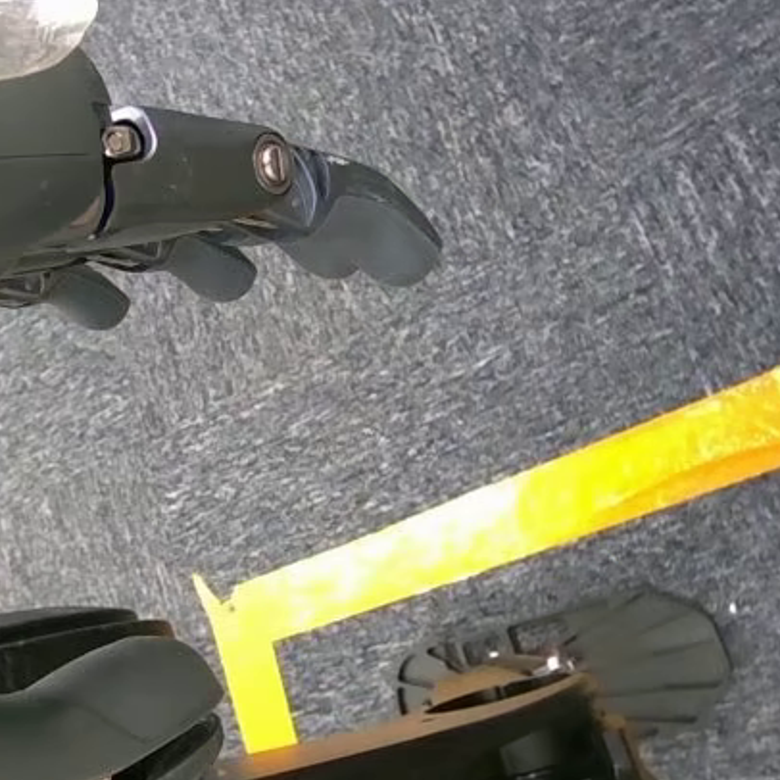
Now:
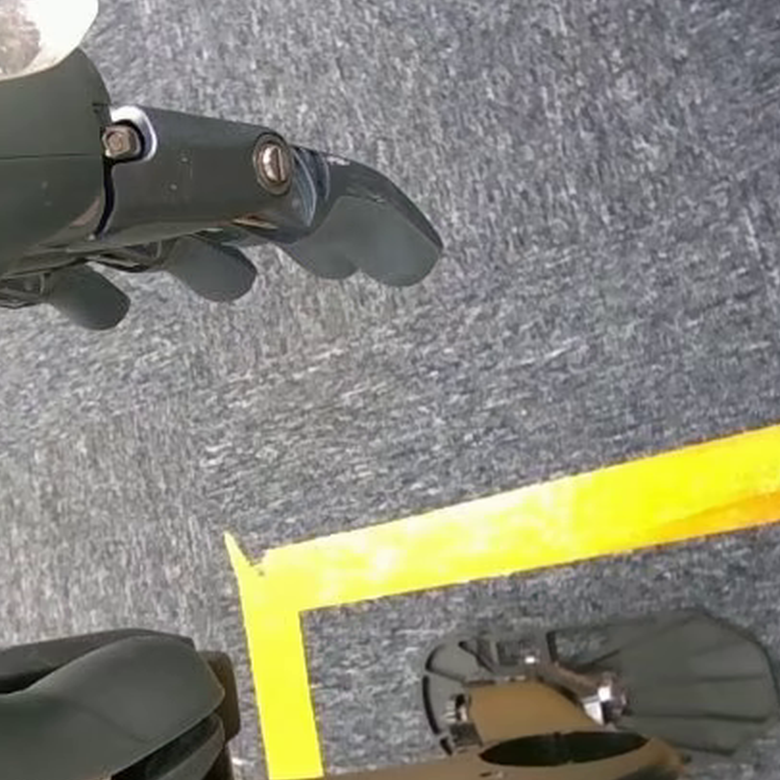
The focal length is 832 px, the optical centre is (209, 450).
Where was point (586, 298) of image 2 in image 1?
[503, 308]
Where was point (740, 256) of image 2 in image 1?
[635, 254]
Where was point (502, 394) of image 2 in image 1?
[438, 407]
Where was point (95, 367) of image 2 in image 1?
[51, 430]
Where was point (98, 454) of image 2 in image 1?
[63, 514]
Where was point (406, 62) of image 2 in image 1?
[312, 112]
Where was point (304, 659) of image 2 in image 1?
[283, 689]
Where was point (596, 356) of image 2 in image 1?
[519, 361]
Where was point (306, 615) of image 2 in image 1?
[279, 645]
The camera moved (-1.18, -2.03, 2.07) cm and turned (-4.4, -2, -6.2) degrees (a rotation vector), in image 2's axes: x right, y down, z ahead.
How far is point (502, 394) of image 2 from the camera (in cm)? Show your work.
Same point in image 1: (438, 407)
Lens distortion: small
With the camera's turn undone = (438, 407) rotated by (4.4, 2, 6.2) degrees = (478, 369)
Shift in y = 369 - 394 = -25 px
Pixels from centre = 369 - 450 = -81 px
Depth = (focal length × move down - pixels from centre × move ahead) / shift = (832 × (-2.03) - (-81) × 2.07) / (-25) = (-1688.96 - (-167.67)) / (-25) = -1521.29 / (-25) = 60.9 cm
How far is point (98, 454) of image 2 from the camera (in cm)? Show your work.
Same point in image 1: (63, 514)
Lens distortion: small
With the camera's turn undone = (63, 514) rotated by (4.4, 2, 6.2) degrees = (90, 435)
Shift in y = 435 - 454 = -19 px
Pixels from centre = 435 - 450 = -15 px
Depth = (focal length × move down - pixels from centre × move ahead) / shift = (832 × (-2.03) - (-15) × 2.07) / (-19) = (-1688.96 - (-31.05)) / (-19) = -1657.91 / (-19) = 87.3 cm
